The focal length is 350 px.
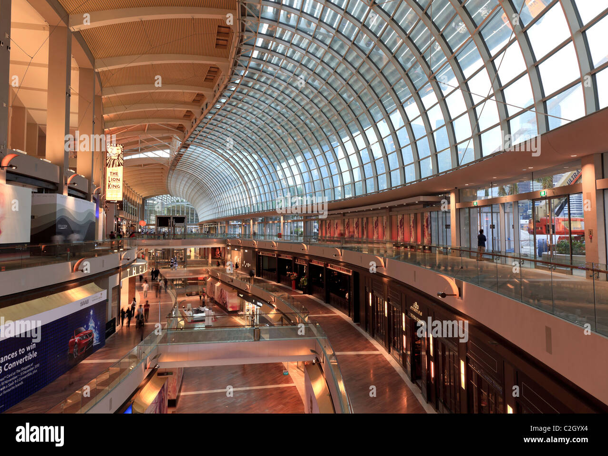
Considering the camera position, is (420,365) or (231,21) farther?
(231,21)

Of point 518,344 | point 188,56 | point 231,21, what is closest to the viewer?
point 518,344

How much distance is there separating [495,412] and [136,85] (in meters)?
28.3

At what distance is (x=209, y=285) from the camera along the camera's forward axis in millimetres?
43022

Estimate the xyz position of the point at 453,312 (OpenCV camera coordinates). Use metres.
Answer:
(4.19, 2.37, 9.76)

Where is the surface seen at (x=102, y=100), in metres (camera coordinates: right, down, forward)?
(-14.87, -9.39, 25.63)

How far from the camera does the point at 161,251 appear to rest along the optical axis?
71.6 meters

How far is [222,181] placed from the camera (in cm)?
6391

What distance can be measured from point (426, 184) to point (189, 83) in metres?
19.3

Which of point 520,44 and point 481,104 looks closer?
point 520,44

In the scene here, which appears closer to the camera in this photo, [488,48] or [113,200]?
[488,48]

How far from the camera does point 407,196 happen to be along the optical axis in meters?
24.2

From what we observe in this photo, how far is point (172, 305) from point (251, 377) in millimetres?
9986

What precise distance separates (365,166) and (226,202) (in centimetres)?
4584

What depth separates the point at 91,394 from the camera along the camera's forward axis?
9379mm

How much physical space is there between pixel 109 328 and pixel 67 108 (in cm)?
1088

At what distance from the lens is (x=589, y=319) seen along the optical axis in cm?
482

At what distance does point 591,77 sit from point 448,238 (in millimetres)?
12248

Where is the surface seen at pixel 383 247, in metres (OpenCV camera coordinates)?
(3.78, 0.92, 16.63)

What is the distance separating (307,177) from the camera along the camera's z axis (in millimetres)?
39003

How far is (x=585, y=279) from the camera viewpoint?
507cm

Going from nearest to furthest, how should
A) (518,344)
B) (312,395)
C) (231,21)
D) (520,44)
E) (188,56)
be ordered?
(518,344)
(520,44)
(312,395)
(231,21)
(188,56)

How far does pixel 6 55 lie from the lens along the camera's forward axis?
441 inches
